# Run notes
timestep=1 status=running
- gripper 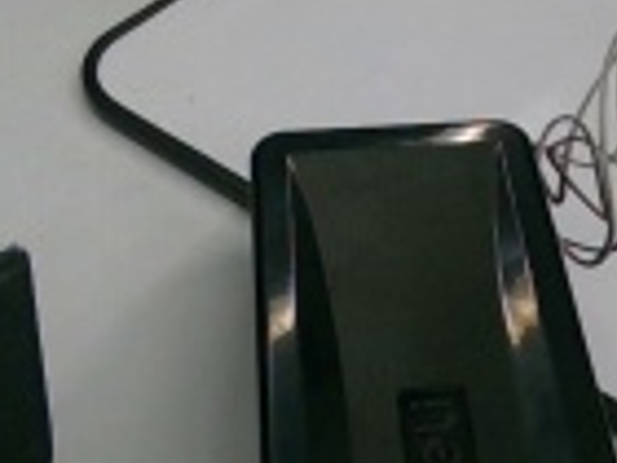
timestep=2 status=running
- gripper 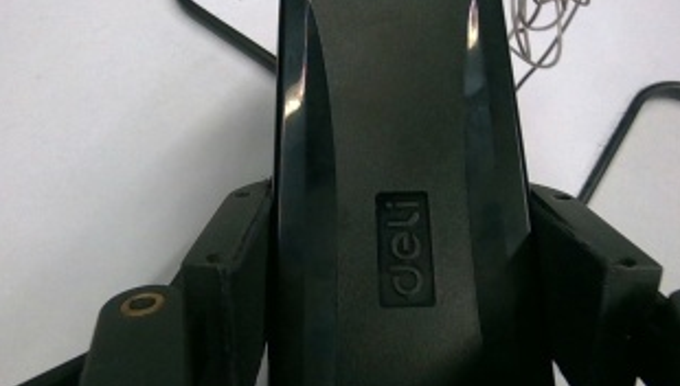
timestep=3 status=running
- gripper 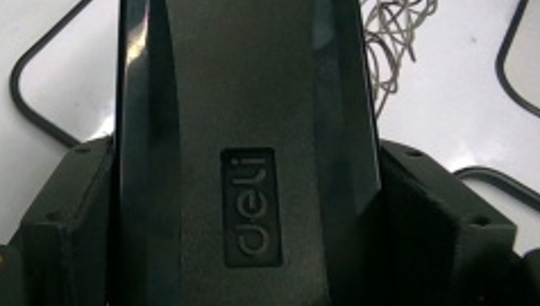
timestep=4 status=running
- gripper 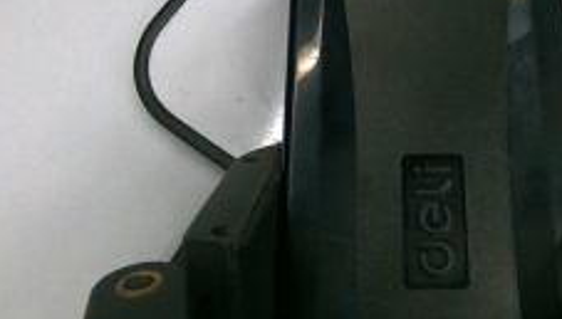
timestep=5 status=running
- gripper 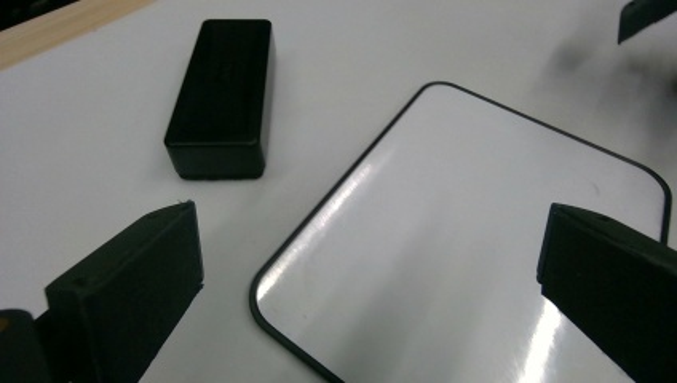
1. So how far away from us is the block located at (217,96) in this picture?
197 millimeters
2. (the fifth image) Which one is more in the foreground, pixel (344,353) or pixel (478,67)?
pixel (344,353)
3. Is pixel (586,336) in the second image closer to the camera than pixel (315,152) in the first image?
yep
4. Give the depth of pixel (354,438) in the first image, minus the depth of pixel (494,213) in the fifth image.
-56 millimeters
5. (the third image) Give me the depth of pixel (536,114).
223 millimeters
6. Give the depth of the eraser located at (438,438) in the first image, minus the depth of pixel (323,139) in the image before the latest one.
51 millimeters
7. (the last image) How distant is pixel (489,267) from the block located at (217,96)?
173 millimeters
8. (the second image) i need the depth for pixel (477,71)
88 millimeters
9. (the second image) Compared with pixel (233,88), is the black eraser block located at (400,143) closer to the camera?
yep
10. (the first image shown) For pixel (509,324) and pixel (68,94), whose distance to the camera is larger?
pixel (68,94)
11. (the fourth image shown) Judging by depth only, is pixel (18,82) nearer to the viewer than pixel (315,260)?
nope
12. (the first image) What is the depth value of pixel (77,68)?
230 millimeters
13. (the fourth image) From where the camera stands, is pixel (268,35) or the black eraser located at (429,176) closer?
the black eraser located at (429,176)
